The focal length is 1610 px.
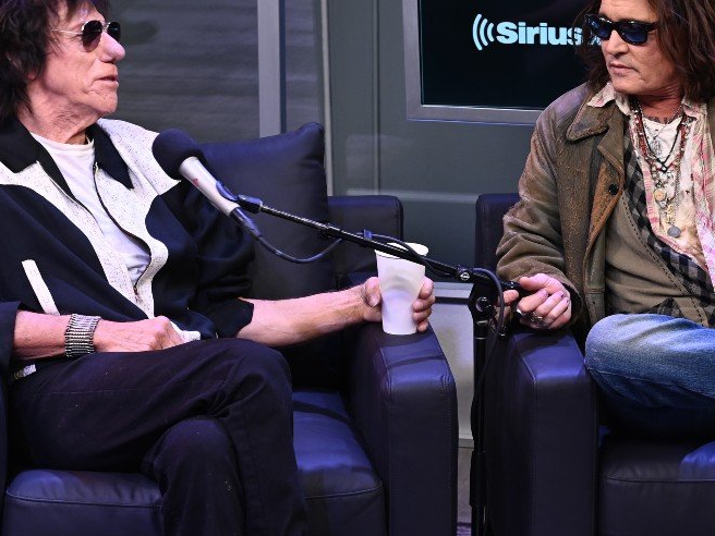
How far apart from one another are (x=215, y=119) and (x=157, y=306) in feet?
4.20

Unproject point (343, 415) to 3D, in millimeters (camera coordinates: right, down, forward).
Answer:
(-26, 285, 3124)

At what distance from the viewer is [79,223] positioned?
302cm

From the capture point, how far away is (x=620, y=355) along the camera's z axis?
2796 mm

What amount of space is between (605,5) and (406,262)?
2.12ft

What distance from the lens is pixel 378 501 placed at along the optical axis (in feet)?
9.13

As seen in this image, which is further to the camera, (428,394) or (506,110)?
(506,110)

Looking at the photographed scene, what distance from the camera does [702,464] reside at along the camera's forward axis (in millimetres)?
2779

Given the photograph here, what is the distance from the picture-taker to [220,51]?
4226mm

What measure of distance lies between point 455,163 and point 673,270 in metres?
1.15

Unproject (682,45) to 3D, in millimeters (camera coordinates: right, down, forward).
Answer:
(622, -427, 3056)

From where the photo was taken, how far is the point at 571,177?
123 inches

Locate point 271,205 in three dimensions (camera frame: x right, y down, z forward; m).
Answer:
(-0.17, -0.13, 3.27)

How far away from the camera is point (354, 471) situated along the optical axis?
2.79 metres

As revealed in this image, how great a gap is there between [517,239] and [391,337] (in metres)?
0.34

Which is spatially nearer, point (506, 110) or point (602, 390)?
point (602, 390)

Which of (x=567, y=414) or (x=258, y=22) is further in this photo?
(x=258, y=22)

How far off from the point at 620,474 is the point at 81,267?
104 centimetres

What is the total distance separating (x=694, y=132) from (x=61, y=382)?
1293 mm

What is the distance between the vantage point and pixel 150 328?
2.92m

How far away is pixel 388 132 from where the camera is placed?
414cm
